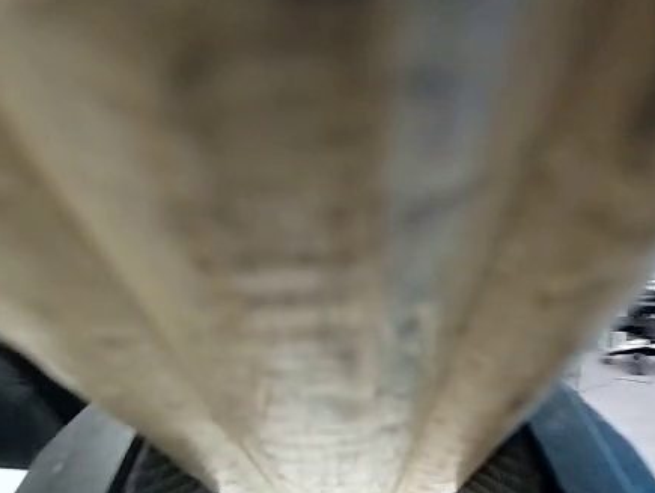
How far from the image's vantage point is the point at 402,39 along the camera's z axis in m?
0.032

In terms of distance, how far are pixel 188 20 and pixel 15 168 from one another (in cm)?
1.7

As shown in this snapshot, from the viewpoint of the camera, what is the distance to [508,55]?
0.033 meters

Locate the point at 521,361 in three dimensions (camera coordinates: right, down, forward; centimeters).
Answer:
(2.1, 1.3, 4.9)

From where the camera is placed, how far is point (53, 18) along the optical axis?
3.0 cm

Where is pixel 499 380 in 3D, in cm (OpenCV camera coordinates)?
(2.0, 1.5, 5.2)

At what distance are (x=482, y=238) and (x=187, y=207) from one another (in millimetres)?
25

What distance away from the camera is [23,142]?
34mm

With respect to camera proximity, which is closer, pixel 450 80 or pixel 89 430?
pixel 450 80

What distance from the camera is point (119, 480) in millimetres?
54

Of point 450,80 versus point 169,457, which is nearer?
point 450,80

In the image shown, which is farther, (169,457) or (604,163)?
(169,457)

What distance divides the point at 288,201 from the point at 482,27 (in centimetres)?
1.8

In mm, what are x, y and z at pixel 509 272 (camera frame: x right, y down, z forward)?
(17, 2, 42)

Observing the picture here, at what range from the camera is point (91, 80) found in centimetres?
3.2

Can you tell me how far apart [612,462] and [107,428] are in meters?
0.065

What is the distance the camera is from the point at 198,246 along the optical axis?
0.124 feet

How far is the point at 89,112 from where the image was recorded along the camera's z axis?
0.108 ft

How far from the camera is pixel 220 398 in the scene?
0.052m
